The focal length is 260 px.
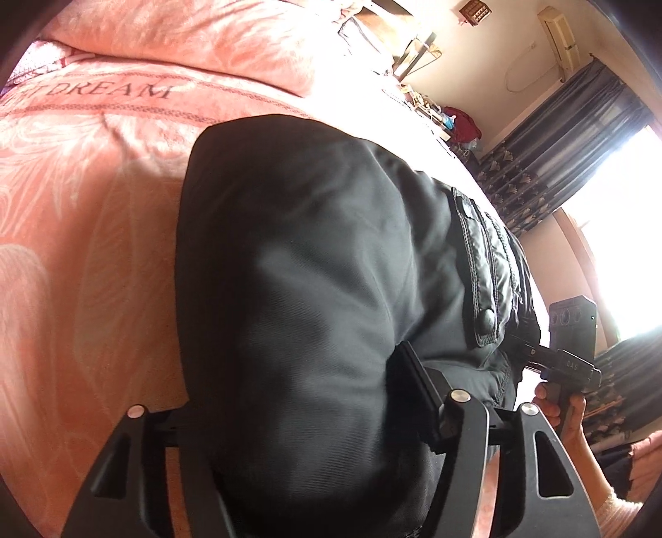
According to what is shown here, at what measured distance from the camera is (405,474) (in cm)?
6.7

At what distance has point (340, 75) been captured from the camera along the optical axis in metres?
0.633

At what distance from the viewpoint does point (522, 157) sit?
1.800 meters

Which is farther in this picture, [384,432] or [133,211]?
[133,211]

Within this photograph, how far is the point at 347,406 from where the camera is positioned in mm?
70

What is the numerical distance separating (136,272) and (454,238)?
0.630ft

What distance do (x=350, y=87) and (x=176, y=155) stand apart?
0.655 meters

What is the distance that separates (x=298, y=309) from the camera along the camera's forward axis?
0.073 metres

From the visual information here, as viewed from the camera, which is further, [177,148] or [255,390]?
[177,148]

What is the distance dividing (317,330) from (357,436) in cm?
3.6

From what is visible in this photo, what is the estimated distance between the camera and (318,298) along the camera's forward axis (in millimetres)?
78

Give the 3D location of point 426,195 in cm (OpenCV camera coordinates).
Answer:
(6.0, -5.4, 14.4)

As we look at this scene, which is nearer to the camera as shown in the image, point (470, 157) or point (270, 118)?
point (270, 118)

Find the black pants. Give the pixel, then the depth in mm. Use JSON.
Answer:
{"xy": [315, 248], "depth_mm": 84}

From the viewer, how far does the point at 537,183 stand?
1707 millimetres

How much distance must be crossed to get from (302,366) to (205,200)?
0.076m

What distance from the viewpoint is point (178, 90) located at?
19.5 centimetres

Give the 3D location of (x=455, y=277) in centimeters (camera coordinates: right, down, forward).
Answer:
(7.6, -0.2, 14.2)

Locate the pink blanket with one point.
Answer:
(82, 215)
